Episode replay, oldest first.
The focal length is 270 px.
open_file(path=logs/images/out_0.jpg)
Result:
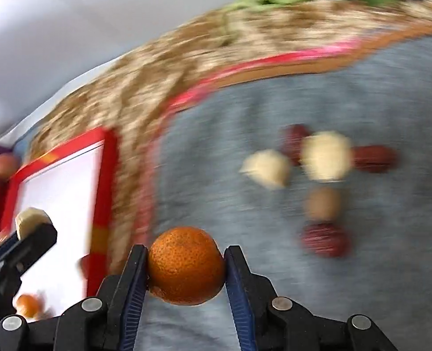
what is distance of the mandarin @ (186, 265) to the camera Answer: around 10.1 cm
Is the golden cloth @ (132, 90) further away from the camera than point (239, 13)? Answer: yes
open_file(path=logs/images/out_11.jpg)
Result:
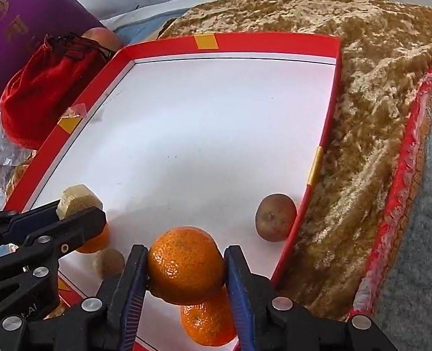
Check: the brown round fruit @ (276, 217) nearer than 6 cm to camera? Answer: no
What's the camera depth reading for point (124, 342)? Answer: around 6.4 cm
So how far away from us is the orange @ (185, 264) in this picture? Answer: around 10.2 cm
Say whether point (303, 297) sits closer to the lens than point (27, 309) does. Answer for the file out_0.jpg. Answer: yes
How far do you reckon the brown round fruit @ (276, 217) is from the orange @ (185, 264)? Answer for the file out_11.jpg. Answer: around 6.0 cm
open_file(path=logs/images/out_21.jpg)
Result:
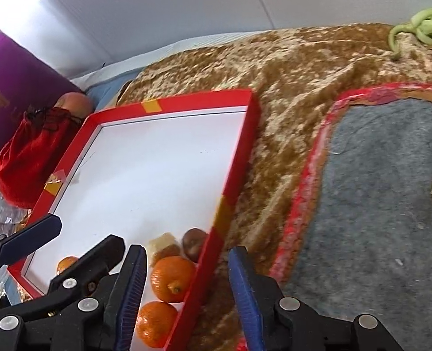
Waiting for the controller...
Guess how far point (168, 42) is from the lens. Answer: around 45.2 cm
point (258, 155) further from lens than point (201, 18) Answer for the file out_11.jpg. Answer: no
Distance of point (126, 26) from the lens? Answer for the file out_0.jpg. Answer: around 32.1 cm
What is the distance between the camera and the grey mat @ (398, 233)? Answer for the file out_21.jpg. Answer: around 15.1 cm
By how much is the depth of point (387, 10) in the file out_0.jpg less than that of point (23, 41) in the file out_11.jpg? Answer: 14.7 cm
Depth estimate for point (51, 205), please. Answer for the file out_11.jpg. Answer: around 15.1 cm
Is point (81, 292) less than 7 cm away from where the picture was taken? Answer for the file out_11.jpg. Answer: no
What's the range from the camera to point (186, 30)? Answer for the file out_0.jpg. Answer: around 30.1 cm
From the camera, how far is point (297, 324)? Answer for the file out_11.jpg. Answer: around 6.9 cm
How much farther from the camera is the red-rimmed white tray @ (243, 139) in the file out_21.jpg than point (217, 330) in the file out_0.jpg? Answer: 6.5 cm
